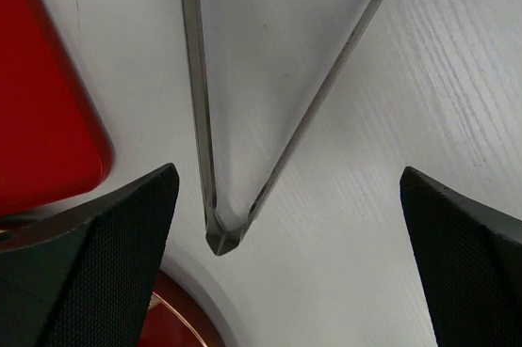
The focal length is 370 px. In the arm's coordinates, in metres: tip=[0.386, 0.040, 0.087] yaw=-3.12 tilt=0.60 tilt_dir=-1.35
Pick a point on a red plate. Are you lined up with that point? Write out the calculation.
Red plate: at (51, 150)
Going straight down, the gripper lands at: (306, 128)
Offset right in the picture ≈ -0.168 m
Offset up in the picture ≈ -0.022 m
Picture right, in the arm's axes = (cos(yaw), sin(yaw)) = (cos(-3.12), sin(-3.12)) = (-1.000, -0.022)
Picture up, in the arm's axes = (-sin(yaw), cos(yaw)) = (0.022, -1.000)
Move = offset right * picture right + offset up * picture up = -0.168 * (-1.000, -0.022) + (-0.022) * (0.022, -1.000) = (0.168, 0.026) m
Goal = tip + move = (0.386, 0.040) + (0.168, 0.026) = (0.554, 0.066) m
Length of the move = sqrt(0.168^2 + 0.026^2) = 0.170 m
Lined up (within 0.02 m)? 0.170 >= 0.02, so no
